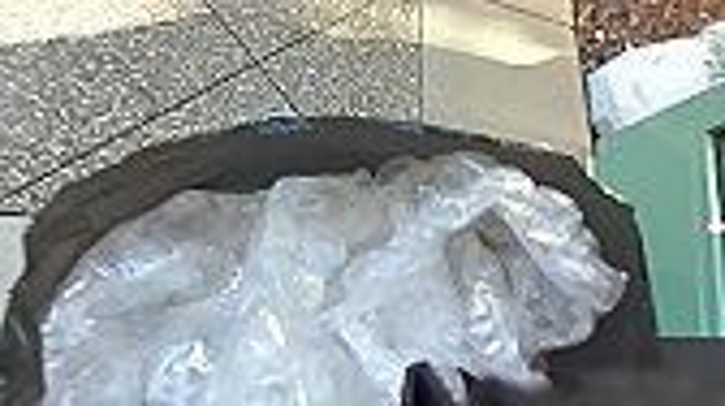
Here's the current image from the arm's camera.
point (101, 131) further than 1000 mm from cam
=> no
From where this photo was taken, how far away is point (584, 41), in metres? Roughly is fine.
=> 1.40 m
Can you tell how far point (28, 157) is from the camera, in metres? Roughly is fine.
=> 0.66 m
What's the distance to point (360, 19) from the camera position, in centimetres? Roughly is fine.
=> 101 cm
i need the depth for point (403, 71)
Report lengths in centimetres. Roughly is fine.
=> 101 cm
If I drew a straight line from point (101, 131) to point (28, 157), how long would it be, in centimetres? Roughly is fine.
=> 12 cm
